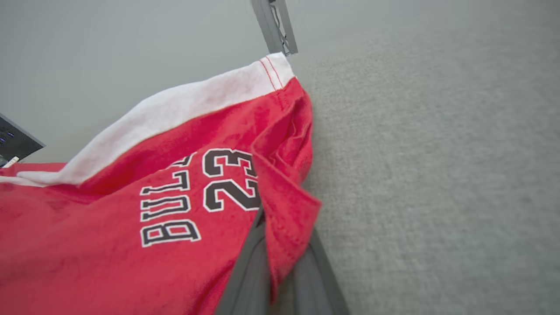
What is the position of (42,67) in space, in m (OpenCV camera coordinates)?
(-0.675, -0.303, 0.576)

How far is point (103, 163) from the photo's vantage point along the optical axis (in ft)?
0.444

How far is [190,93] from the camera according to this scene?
141 mm

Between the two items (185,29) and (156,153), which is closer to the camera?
(156,153)

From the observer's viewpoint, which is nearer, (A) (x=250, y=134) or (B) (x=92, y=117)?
(A) (x=250, y=134)

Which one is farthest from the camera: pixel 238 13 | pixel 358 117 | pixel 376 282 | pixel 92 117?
pixel 92 117

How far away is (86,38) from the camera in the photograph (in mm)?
517

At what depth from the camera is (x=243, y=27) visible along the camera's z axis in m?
0.485

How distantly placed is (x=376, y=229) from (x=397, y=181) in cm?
2.6

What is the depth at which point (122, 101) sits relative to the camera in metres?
0.650

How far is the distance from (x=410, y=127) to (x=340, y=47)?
143 millimetres

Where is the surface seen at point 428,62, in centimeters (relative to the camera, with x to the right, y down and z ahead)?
(10.5, -7.9, 14.9)

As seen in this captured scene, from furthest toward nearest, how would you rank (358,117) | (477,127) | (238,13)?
1. (238,13)
2. (358,117)
3. (477,127)

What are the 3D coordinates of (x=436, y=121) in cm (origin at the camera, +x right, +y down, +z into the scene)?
(8.3, -2.8, 11.2)

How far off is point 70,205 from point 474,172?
0.218 metres

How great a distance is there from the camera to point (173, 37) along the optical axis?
508mm

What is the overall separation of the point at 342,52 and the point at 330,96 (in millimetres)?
81

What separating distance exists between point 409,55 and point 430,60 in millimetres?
18

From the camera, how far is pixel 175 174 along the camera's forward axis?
123mm

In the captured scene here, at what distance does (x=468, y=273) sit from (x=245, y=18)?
1.870ft

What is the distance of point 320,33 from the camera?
0.492 meters

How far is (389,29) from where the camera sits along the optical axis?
20.7cm

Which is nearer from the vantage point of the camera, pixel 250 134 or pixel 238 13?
pixel 250 134
